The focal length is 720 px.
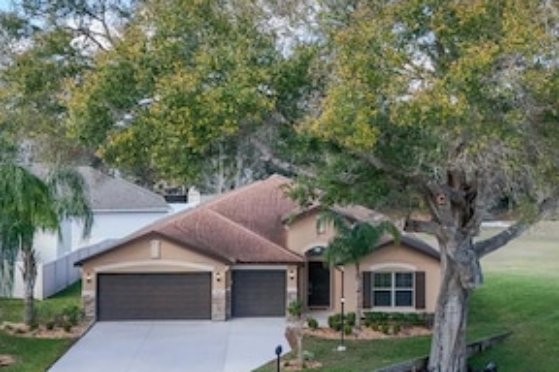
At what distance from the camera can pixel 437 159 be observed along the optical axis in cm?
1554

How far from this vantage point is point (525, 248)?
5357 cm

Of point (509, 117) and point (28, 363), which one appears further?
point (28, 363)

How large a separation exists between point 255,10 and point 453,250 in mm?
8061

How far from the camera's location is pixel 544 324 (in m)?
24.9

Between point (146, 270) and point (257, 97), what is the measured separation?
1367 centimetres

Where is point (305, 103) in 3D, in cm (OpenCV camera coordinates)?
(63, -193, 1673)

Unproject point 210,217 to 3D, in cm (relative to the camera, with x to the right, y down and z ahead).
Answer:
(-281, 131, 3020)

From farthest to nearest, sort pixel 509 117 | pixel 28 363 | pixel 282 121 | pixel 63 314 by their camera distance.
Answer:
pixel 63 314
pixel 28 363
pixel 282 121
pixel 509 117

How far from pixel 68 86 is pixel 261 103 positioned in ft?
15.4

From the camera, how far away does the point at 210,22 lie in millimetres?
15745

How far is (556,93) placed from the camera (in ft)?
45.6

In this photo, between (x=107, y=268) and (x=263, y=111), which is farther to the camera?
(x=107, y=268)

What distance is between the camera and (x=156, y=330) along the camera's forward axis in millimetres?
25336

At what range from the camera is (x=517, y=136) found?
14.4 metres

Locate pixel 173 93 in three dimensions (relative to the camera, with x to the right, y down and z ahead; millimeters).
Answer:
(-2150, -1902, 14952)

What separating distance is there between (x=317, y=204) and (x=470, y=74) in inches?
604

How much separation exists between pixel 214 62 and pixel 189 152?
7.49ft

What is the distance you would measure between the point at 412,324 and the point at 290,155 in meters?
10.8

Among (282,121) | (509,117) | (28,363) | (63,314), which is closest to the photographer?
(509,117)

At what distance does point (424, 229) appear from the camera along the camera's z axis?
19191mm

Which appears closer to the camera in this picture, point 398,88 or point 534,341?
point 398,88

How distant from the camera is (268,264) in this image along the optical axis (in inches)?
1085
